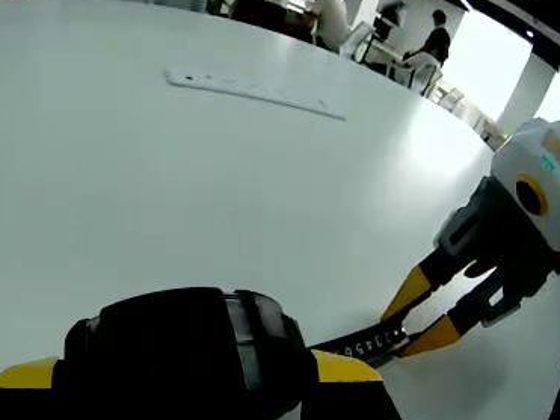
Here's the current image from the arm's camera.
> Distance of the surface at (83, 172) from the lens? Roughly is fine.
20 cm
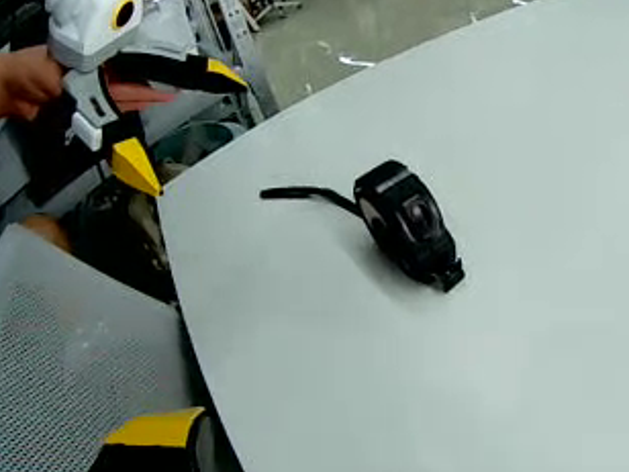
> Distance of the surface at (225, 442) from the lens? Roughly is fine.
33 cm
